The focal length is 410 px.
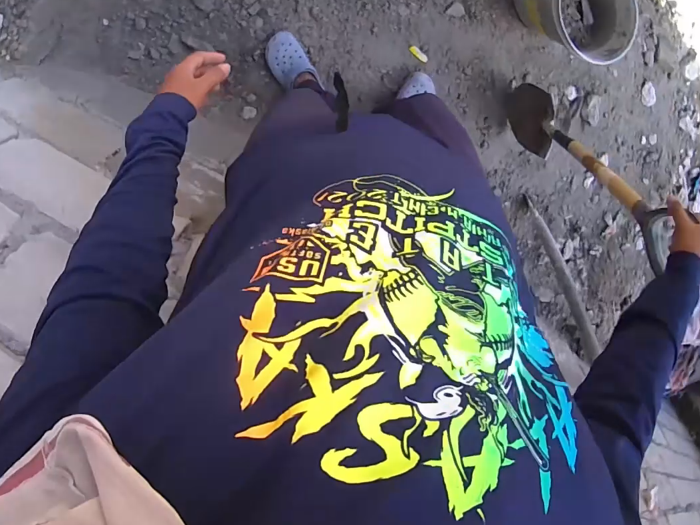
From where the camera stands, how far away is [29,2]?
2.220 feet

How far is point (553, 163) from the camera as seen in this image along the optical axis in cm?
145.8

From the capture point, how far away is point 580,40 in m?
0.975

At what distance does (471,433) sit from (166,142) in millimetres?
429

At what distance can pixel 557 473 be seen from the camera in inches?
6.82

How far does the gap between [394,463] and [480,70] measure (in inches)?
52.90

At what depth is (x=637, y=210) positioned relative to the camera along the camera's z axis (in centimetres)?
58.6

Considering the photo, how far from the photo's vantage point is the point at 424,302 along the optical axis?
0.211 meters

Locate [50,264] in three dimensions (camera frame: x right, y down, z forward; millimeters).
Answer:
(-400, 11, 449)

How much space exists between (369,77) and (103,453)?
4.286ft

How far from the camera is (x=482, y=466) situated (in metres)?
0.148

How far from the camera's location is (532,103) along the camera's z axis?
116.7 cm

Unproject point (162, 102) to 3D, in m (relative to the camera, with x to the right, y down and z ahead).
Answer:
(-0.232, -0.201, 0.452)

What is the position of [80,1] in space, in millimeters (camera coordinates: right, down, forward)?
(-760, -764, 826)

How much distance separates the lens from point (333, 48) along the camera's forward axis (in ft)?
3.857
